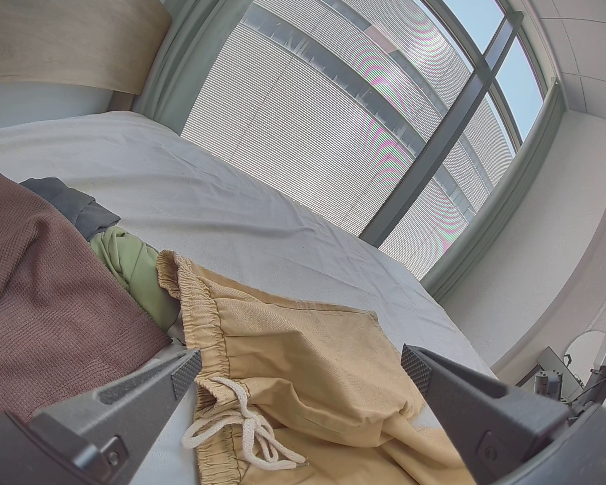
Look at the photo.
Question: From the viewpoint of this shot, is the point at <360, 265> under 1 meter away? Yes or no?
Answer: yes

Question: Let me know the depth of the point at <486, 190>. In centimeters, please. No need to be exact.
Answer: 152 centimeters

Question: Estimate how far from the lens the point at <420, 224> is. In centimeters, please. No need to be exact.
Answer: 150 centimeters

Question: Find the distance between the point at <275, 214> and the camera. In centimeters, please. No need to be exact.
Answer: 70 centimeters

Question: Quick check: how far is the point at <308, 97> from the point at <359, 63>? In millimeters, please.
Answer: 368 millimeters

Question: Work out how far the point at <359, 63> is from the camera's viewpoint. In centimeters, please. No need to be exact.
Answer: 96 centimeters

